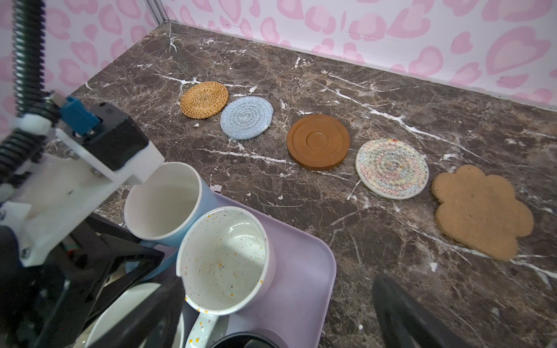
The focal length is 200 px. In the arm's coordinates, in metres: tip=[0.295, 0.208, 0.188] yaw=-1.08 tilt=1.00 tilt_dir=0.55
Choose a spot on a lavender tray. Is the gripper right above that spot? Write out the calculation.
Lavender tray: at (287, 315)
Going straight down, the gripper lands at: (288, 291)
Gap right in the picture: about -0.003 m
Gap up in the picture: about -0.025 m
Picture right, in the arm's axes = (cos(yaw), sin(yaw)) = (cos(-1.08), sin(-1.08)) = (0.471, -0.882)
Picture up, in the arm's axes = (-sin(yaw), cos(yaw)) = (0.882, 0.471)
Move = gap right * picture right + gap up * picture up = -0.003 * (0.471, -0.882) + (-0.025) * (0.882, 0.471) = (-0.023, -0.009) m
Goal = tip + move = (0.295, 0.208) + (-0.023, -0.009) = (0.272, 0.199) m
Length of the move = sqrt((-0.023)^2 + (-0.009)^2) = 0.025 m
Lined up (within 0.02 m)? 0.025 >= 0.02, so no
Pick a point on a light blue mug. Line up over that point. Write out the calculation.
Light blue mug: at (165, 204)
Going straight down, the gripper lands at: (288, 291)
Gap right in the picture: about -0.150 m
Gap up in the picture: about 0.090 m
Picture right, in the arm's axes = (cos(yaw), sin(yaw)) = (cos(-1.08), sin(-1.08)) = (0.471, -0.882)
Picture up, in the arm's axes = (-sin(yaw), cos(yaw)) = (0.882, 0.471)
Move = gap right * picture right + gap up * picture up = -0.150 * (0.471, -0.882) + 0.090 * (0.882, 0.471) = (0.009, 0.175) m
Goal = tip + move = (0.295, 0.208) + (0.009, 0.175) = (0.304, 0.383) m
Length of the move = sqrt(0.009^2 + 0.175^2) = 0.175 m
Lined up before the move (within 0.02 m)? 0.175 >= 0.02, so no
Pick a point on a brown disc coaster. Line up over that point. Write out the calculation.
Brown disc coaster: at (318, 139)
Going straight down, the gripper lands at: (288, 291)
Gap right in the picture: about 0.061 m
Gap up in the picture: about 0.219 m
Picture right, in the arm's axes = (cos(yaw), sin(yaw)) = (cos(-1.08), sin(-1.08)) = (0.471, -0.882)
Picture up, in the arm's axes = (-sin(yaw), cos(yaw)) = (0.882, 0.471)
Move = gap right * picture right + gap up * picture up = 0.061 * (0.471, -0.882) + 0.219 * (0.882, 0.471) = (0.222, 0.049) m
Goal = tip + move = (0.295, 0.208) + (0.222, 0.049) = (0.517, 0.257) m
Length of the move = sqrt(0.222^2 + 0.049^2) = 0.227 m
Lined up before the move (within 0.02 m)? 0.227 >= 0.02, so no
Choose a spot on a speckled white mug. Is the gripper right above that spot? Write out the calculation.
Speckled white mug: at (225, 264)
Going straight down, the gripper lands at: (288, 291)
Gap right in the picture: about -0.086 m
Gap up in the picture: about 0.032 m
Picture right, in the arm's axes = (cos(yaw), sin(yaw)) = (cos(-1.08), sin(-1.08)) = (0.471, -0.882)
Picture up, in the arm's axes = (-sin(yaw), cos(yaw)) = (0.882, 0.471)
Move = gap right * picture right + gap up * picture up = -0.086 * (0.471, -0.882) + 0.032 * (0.882, 0.471) = (-0.012, 0.091) m
Goal = tip + move = (0.295, 0.208) + (-0.012, 0.091) = (0.283, 0.299) m
Length of the move = sqrt((-0.012)^2 + 0.091^2) = 0.092 m
Lined up (within 0.02 m)? 0.092 >= 0.02, so no
